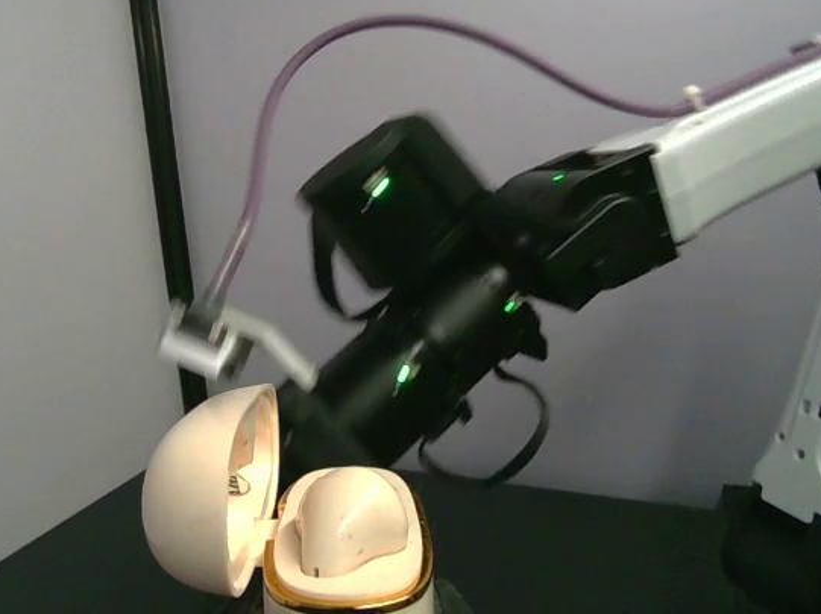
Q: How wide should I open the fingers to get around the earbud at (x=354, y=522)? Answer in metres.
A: 0.013 metres.
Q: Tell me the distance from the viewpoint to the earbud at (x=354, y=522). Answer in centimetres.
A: 8.0 centimetres.
